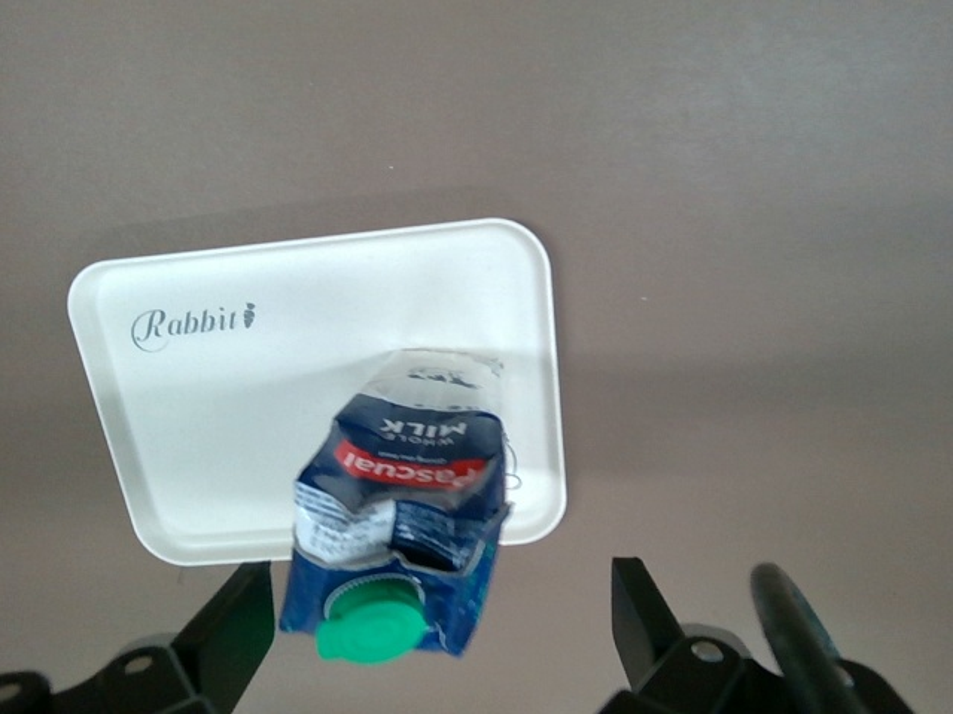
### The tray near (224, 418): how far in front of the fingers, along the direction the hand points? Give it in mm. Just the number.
223

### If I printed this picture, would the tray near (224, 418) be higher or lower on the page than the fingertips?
higher

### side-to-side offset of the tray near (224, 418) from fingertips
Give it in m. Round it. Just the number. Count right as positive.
-0.16

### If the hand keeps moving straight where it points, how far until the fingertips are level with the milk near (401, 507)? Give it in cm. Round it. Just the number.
2

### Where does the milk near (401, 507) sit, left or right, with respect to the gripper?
left

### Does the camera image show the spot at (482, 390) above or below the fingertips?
above

